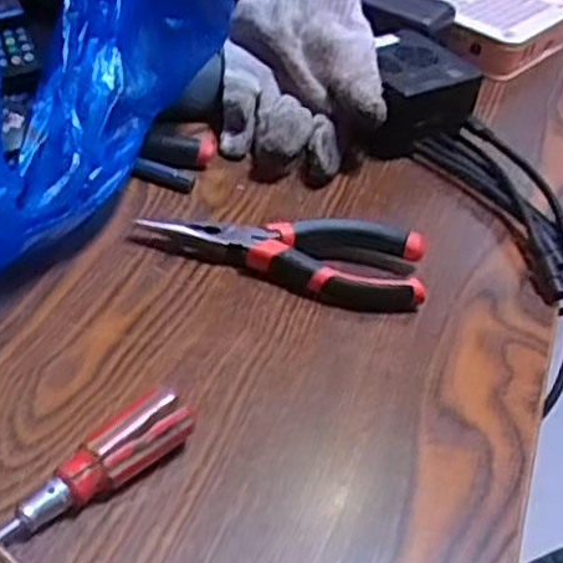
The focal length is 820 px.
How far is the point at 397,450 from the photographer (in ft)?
1.257

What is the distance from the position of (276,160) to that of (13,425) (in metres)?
0.245

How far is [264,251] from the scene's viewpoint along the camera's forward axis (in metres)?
0.455

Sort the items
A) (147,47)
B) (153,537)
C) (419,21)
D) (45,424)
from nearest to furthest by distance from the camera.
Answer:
(153,537), (45,424), (147,47), (419,21)

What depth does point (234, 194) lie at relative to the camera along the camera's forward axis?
523 millimetres

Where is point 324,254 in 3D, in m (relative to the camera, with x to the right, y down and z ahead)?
(0.023, -0.015, 0.473)

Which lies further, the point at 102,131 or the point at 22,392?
the point at 102,131

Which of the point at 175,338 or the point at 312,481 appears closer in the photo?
the point at 312,481

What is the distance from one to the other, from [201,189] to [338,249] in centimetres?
10.1

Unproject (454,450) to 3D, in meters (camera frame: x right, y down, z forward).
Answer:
(0.078, 0.078, 0.386)

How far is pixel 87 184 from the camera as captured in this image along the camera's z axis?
437mm

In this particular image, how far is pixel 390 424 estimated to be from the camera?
39.4cm

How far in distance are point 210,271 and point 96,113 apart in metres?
0.110

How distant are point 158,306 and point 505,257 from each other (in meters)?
0.212

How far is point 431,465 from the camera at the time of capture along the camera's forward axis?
1.242ft

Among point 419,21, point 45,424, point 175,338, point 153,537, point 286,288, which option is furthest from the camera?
point 419,21

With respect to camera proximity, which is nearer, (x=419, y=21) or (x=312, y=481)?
(x=312, y=481)

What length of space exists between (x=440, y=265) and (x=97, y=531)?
0.255 metres

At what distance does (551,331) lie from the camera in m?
0.461

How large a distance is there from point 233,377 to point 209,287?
0.064m

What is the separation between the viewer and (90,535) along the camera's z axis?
32.3cm

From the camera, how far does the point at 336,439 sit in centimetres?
38.4

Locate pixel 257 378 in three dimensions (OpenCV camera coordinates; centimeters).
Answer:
(-1.2, 4.8, 40.3)
